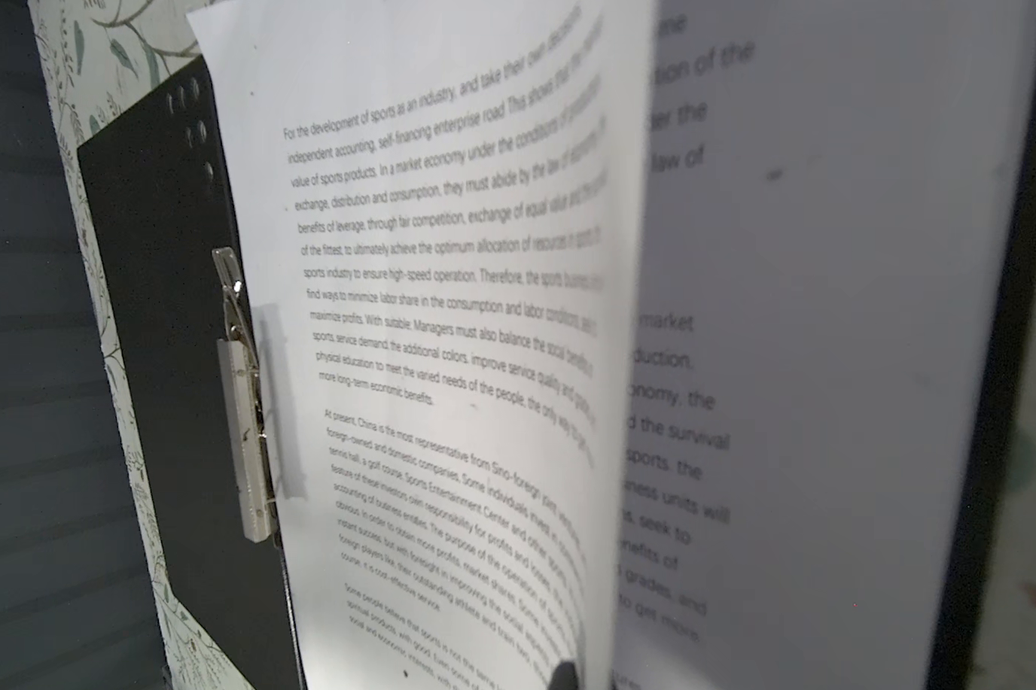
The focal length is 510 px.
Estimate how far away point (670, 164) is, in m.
0.087
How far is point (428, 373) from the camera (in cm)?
14.0
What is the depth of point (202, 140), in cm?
20.7
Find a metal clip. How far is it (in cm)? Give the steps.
Location: (236, 346)
Edges: (224, 248), (261, 541)
Apparent size = √((261 − 224)² + (541 − 248)²) = 295 px
True size ≈ 11.2 cm
Depth = focal length × true size / apparent size = 510 × 11.2 / 295 = 19.4 cm
